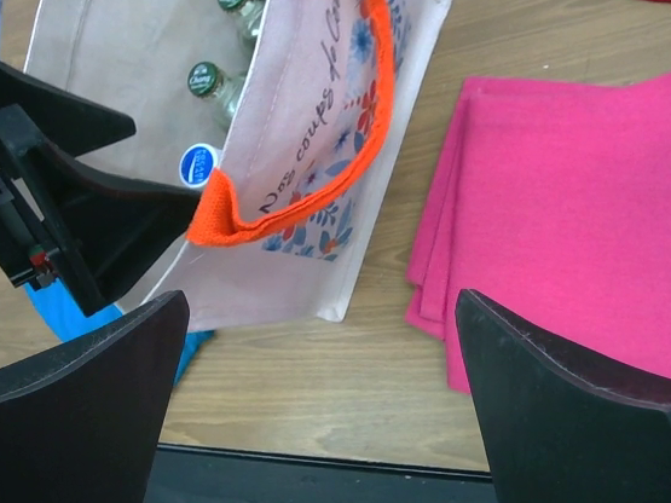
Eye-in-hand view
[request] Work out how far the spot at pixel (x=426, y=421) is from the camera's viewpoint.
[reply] 42.5 centimeters
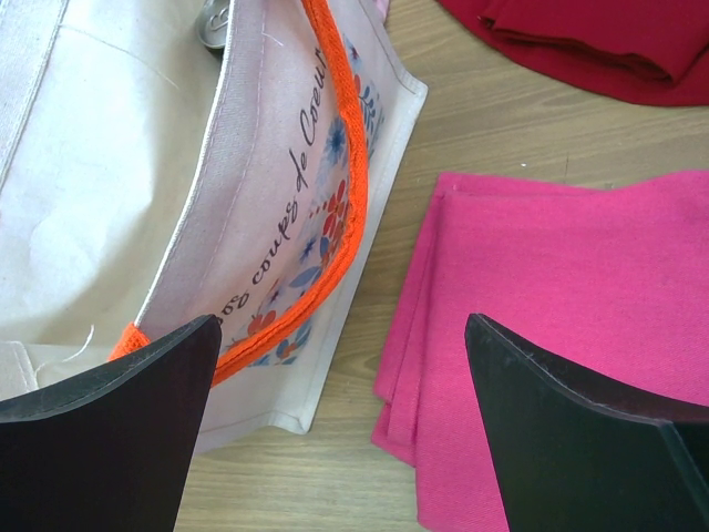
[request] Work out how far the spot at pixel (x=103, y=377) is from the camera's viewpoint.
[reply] 9.1 centimeters
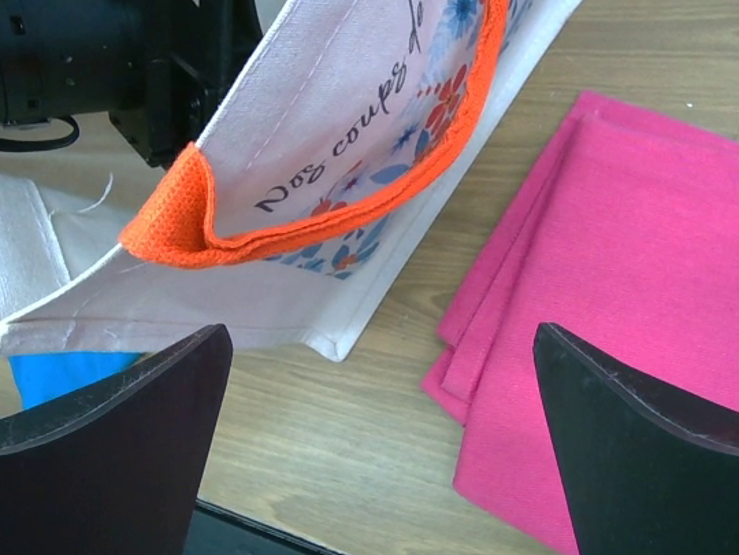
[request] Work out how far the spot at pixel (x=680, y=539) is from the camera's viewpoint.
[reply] 7.1 centimeters
